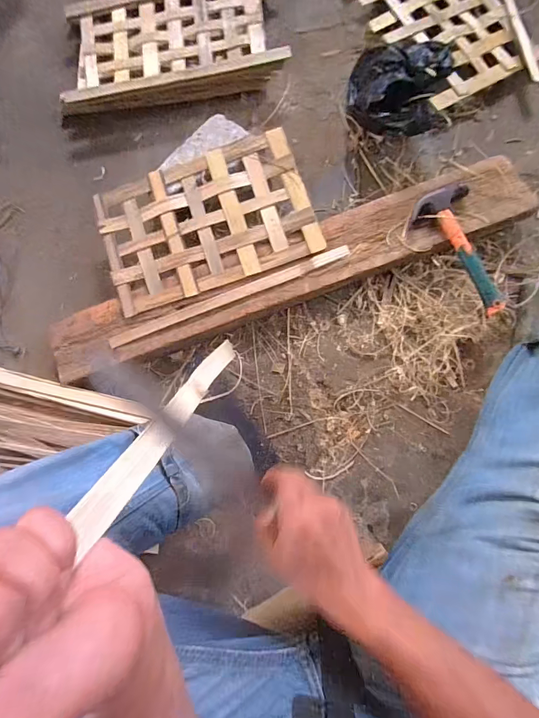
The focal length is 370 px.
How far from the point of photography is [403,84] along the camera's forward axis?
594 mm

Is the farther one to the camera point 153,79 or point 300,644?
point 153,79

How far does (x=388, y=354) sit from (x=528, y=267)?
27.2cm

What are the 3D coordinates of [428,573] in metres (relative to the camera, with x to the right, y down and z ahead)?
(0.161, 0.217, 0.372)

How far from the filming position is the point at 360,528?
0.570 meters

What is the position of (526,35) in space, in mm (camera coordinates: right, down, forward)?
(459, -579, 656)

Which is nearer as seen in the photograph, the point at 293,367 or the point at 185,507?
the point at 185,507

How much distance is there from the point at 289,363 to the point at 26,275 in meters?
0.525

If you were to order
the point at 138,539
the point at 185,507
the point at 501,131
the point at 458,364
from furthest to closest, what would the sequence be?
the point at 501,131 > the point at 458,364 > the point at 185,507 > the point at 138,539

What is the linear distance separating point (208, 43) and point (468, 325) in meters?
0.694

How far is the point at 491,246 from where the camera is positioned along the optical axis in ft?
2.063

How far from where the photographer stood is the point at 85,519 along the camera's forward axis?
0.191 metres

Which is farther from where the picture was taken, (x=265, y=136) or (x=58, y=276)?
(x=58, y=276)

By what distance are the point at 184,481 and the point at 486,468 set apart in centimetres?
35.8

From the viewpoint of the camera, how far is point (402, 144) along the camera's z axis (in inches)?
26.44

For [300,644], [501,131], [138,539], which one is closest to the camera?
[300,644]

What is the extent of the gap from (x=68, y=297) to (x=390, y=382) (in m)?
0.598

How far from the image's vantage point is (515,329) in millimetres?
583

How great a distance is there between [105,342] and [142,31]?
1.963ft

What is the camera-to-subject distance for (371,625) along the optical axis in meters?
0.296

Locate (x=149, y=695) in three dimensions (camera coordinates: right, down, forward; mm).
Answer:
(-58, 163, 178)

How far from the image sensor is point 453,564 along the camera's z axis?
14.69 inches

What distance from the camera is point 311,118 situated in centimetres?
69.1
